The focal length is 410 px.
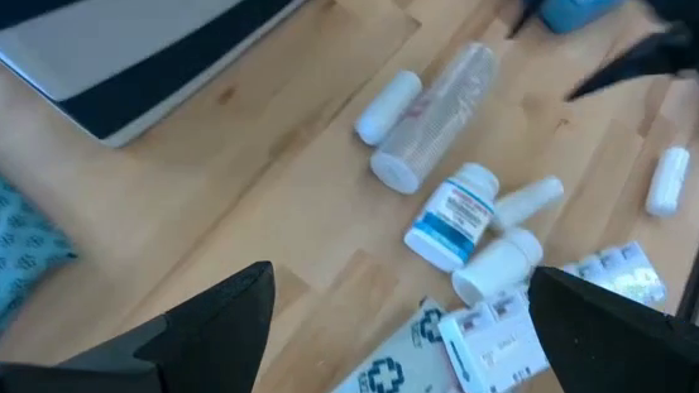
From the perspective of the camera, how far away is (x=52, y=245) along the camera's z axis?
27.6cm

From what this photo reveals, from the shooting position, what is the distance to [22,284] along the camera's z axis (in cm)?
25.9

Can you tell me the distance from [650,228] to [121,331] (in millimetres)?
490

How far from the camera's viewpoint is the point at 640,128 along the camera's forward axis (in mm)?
450

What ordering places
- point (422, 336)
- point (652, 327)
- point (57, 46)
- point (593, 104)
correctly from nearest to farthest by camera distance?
point (652, 327) < point (57, 46) < point (422, 336) < point (593, 104)

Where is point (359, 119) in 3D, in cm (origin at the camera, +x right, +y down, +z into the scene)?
(0.9, -6.8, 36.7)

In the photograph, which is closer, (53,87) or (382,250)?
(53,87)

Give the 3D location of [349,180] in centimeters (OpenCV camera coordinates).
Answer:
(0.0, -1.4, 36.2)

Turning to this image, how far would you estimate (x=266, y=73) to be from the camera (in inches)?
15.05

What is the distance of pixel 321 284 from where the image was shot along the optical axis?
327 millimetres

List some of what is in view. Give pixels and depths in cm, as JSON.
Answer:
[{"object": "blue-labelled white bottle", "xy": [455, 217], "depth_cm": 32.3}]

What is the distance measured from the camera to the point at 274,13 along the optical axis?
37.2 cm

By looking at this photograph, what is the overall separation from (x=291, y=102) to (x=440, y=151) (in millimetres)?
142

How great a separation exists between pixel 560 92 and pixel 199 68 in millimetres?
370

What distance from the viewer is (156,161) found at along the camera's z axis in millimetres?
336

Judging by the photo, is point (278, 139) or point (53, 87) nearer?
point (53, 87)

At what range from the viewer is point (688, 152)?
1.391ft

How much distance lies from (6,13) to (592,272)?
40.5 centimetres
